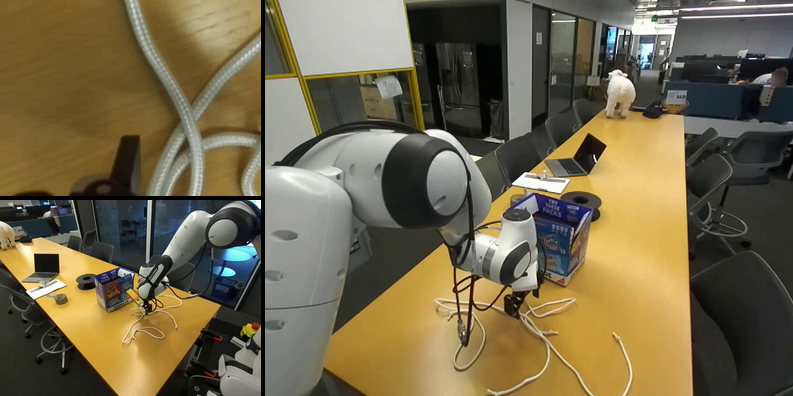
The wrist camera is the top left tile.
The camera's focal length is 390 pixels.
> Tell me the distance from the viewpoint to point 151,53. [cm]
16.9 centimeters.
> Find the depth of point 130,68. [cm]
17.6 centimeters.
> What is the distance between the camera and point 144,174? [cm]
19.3 centimeters.
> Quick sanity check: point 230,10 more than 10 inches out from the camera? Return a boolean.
False
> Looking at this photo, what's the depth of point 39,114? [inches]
7.2 inches.
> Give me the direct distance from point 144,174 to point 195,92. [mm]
48 millimeters.
